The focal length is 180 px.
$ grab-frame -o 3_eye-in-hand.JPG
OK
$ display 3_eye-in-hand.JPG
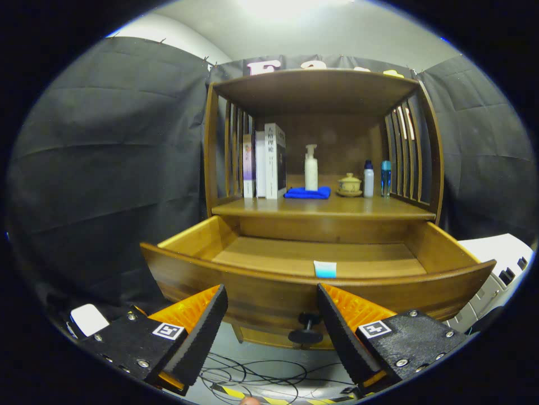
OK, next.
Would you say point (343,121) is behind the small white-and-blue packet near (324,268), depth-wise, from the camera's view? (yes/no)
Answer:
yes
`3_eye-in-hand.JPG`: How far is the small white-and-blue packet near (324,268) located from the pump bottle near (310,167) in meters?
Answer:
0.381 m
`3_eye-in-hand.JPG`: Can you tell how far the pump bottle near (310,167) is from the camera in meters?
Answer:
0.585 m
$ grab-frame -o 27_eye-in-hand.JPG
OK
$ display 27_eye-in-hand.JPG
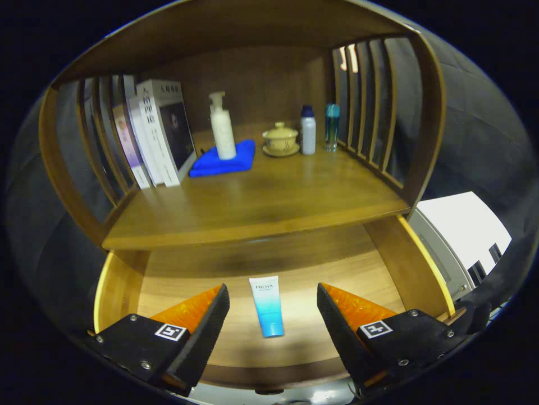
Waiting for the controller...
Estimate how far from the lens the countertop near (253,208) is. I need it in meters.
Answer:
0.277 m
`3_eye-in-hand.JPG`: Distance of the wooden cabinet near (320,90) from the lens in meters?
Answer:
0.410 m
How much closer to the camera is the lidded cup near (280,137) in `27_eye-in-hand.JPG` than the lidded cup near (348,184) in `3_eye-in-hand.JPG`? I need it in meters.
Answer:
0.172 m
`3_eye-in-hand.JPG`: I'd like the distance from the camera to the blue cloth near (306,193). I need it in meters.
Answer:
0.567 m
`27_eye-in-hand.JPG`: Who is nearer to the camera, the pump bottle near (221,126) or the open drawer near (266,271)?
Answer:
the open drawer
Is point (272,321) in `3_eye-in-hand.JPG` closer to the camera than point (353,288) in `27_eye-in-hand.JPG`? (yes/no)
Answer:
yes
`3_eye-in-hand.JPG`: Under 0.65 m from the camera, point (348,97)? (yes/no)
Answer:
yes
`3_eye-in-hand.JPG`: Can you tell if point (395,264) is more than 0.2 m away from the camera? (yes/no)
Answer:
yes
